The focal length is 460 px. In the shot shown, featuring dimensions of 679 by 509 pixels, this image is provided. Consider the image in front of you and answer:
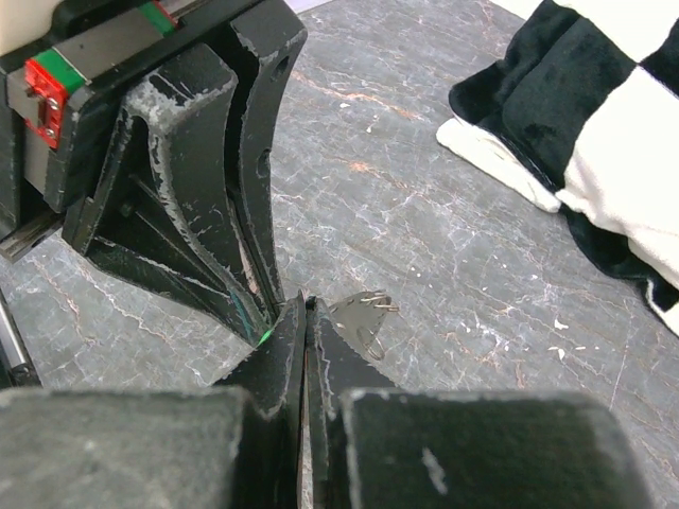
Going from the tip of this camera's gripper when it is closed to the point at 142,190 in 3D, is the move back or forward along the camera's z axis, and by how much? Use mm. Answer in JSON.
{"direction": "back", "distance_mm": 23}

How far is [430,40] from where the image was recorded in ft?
1.970

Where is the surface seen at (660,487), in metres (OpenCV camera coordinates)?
(0.213, 0.155, 0.316)

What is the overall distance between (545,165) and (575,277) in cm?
10.4

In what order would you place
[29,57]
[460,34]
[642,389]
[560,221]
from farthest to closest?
[460,34] → [560,221] → [642,389] → [29,57]

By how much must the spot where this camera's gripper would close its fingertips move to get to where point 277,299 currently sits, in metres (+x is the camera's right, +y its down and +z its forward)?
(-0.012, -0.001, 0.017)

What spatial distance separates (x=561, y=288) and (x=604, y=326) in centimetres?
4.2

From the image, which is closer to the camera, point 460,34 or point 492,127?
point 492,127

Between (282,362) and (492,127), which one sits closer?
(282,362)

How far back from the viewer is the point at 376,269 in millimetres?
397

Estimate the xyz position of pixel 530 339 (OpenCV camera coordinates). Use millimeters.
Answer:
(150, 67, 370)

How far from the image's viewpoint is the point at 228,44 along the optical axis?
3.93 inches

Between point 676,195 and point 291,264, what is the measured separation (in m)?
0.289

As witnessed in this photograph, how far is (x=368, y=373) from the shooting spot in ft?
0.282

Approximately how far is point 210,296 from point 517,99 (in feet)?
1.288

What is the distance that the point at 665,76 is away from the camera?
331mm

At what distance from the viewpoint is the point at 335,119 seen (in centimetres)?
50.3

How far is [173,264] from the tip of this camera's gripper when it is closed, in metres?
0.048

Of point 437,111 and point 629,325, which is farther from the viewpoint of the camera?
point 437,111

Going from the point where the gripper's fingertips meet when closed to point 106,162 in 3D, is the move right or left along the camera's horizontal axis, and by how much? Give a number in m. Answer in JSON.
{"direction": "left", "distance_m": 0.041}

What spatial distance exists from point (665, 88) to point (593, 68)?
0.200ft

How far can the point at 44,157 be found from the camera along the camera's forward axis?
0.093 meters

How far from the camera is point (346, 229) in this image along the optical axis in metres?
0.419

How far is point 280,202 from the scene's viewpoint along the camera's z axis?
1.417ft

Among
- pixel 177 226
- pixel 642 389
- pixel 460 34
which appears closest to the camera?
pixel 177 226

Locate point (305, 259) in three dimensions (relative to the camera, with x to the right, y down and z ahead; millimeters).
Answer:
(-31, 4, 398)

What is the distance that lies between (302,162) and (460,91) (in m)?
0.176
